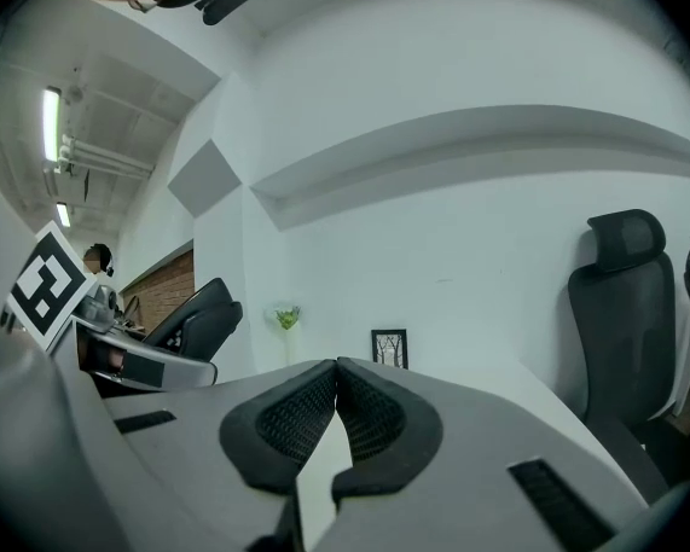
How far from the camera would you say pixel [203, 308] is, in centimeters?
14.6 centimeters.

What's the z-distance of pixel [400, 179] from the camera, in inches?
21.5 inches.

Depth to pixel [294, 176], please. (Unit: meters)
0.589 meters.

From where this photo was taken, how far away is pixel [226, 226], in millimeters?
592 millimeters.

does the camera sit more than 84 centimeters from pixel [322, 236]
No.

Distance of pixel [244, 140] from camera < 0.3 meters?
No.

